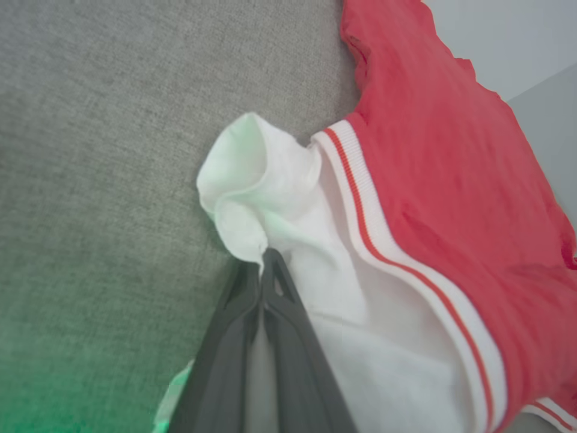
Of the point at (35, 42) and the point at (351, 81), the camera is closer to the point at (35, 42).
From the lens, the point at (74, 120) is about 7.9 cm away.
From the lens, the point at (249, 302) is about 7.4 cm away.
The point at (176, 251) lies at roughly 8.5 cm from the camera.
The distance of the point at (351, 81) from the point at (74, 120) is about 12.9 cm.
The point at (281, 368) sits 6.2 cm from the camera.
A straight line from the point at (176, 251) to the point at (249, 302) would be 2.8 cm long.
